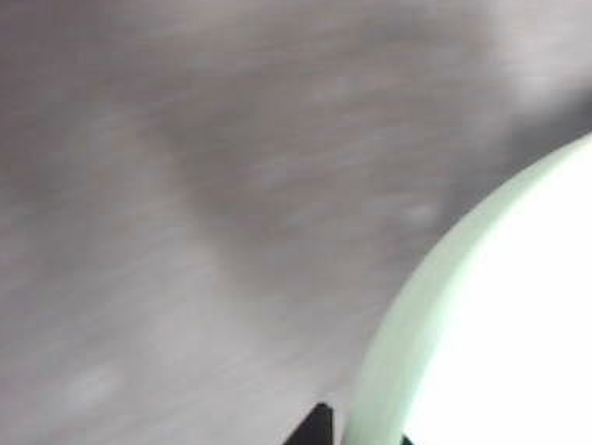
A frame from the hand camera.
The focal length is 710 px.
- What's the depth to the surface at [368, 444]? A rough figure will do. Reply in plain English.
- Looks like 4 inches.
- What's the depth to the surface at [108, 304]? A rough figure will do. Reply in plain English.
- Looks like 9 inches.
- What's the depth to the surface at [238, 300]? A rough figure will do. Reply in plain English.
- Looks like 10 inches.
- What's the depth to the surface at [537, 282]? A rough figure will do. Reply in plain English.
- Looks like 5 inches.
